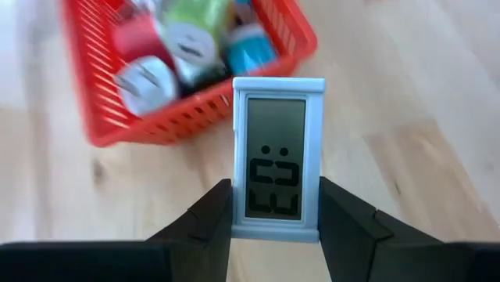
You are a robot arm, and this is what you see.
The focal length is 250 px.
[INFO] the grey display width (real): 2 centimetres
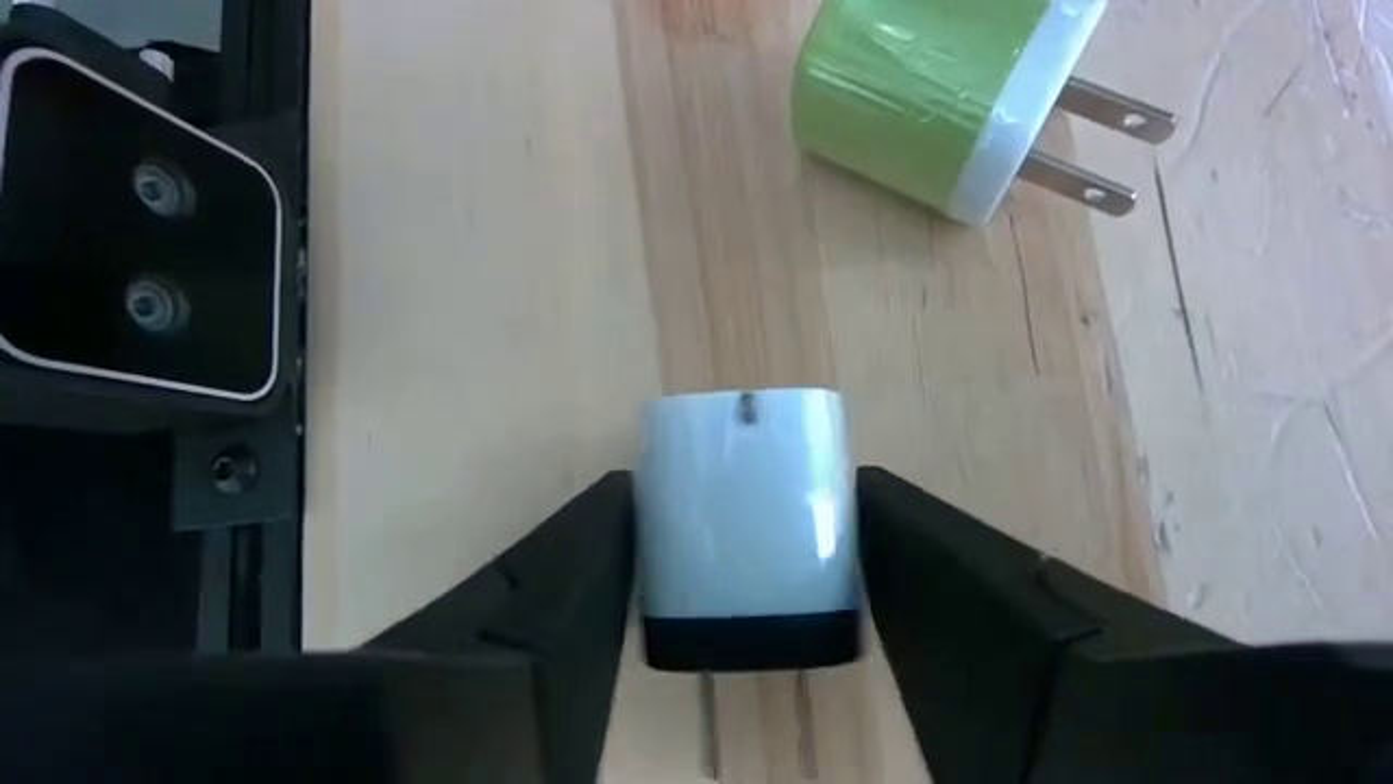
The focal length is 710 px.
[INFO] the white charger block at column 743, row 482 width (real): 3 centimetres
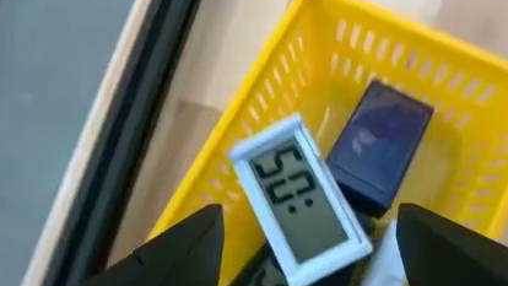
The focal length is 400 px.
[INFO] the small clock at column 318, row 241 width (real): 3 centimetres
